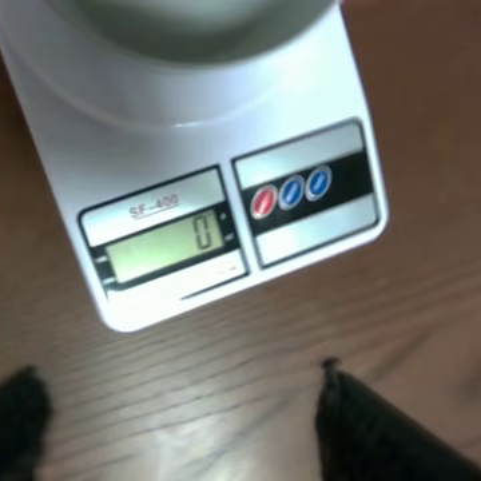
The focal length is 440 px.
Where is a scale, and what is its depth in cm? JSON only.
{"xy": [206, 146], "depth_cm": 19.4}
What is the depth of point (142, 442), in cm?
22.2
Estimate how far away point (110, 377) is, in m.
0.217
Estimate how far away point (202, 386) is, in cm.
22.5
